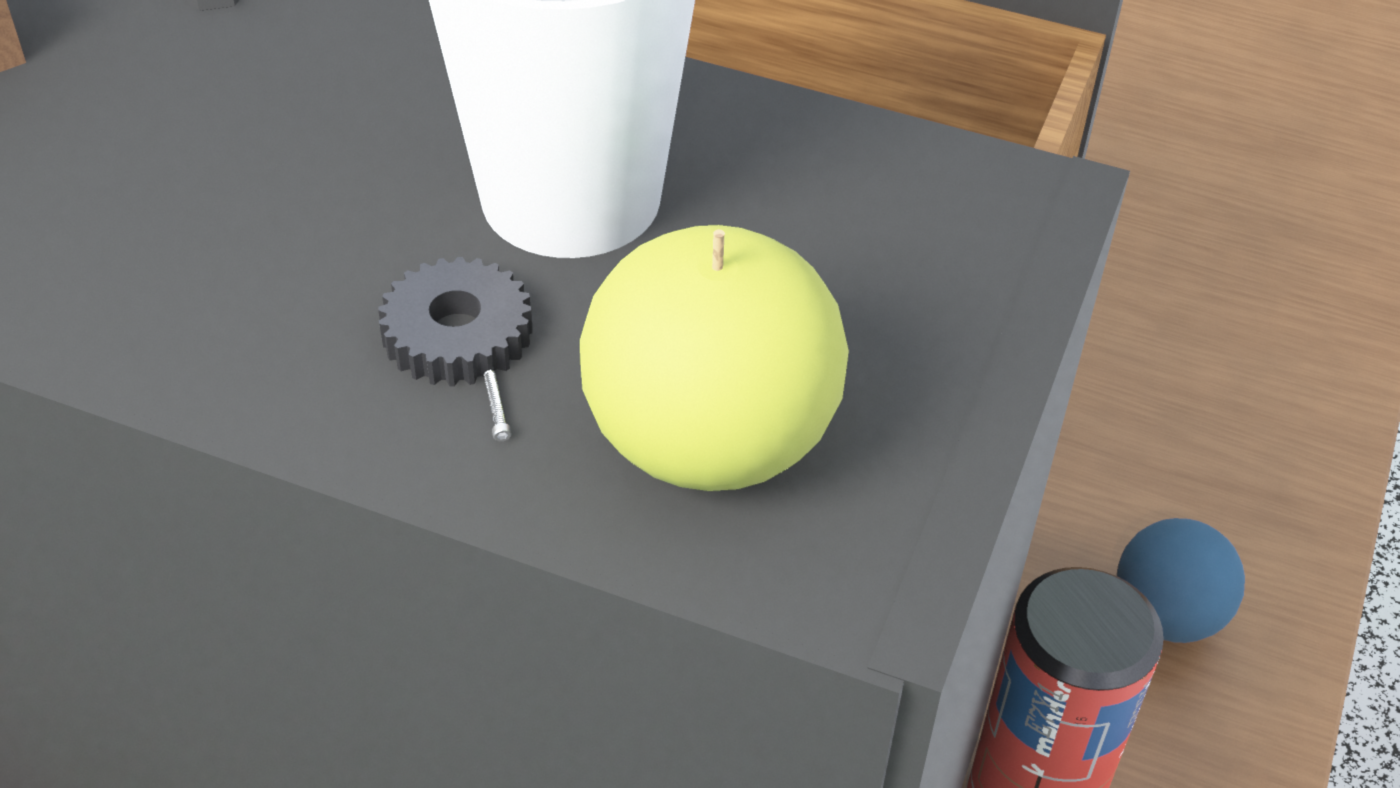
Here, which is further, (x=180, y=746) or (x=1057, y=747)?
(x=1057, y=747)

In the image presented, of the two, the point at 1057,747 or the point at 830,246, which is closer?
the point at 830,246

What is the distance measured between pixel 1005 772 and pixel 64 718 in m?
0.341

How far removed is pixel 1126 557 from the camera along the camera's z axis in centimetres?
75.4

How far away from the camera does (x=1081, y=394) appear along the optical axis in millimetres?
872

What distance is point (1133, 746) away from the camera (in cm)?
73.2

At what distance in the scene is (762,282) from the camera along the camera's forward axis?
0.386m

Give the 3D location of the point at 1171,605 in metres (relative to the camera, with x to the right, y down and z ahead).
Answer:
(0.201, 0.090, 0.735)

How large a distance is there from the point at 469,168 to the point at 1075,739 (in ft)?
0.996

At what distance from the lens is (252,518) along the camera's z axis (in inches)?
17.16

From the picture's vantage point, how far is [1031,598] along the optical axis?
618 mm

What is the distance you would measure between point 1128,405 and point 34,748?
53.4 centimetres

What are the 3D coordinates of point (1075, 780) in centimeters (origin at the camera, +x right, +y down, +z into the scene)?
(14.0, 14.4, 64.2)

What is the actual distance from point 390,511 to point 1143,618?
31.2 centimetres

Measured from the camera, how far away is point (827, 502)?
41.7 centimetres

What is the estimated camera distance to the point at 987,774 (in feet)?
2.202

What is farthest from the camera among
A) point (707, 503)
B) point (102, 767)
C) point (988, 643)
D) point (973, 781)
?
point (973, 781)
